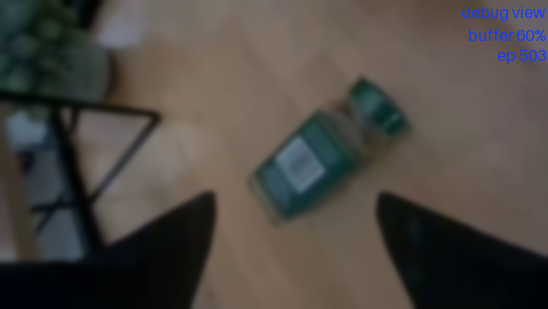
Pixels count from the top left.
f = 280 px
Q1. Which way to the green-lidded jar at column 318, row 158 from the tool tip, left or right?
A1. right

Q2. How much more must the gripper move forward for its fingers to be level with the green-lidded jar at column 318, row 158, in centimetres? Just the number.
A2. 5.7

